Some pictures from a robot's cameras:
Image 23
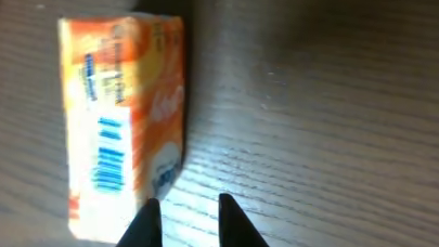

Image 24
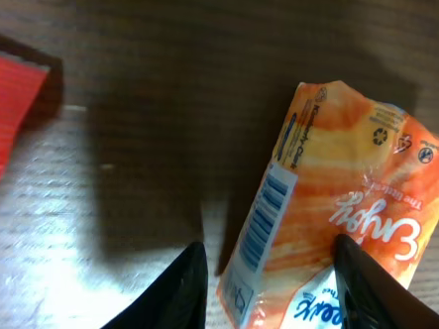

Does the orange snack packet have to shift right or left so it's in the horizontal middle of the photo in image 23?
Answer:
right
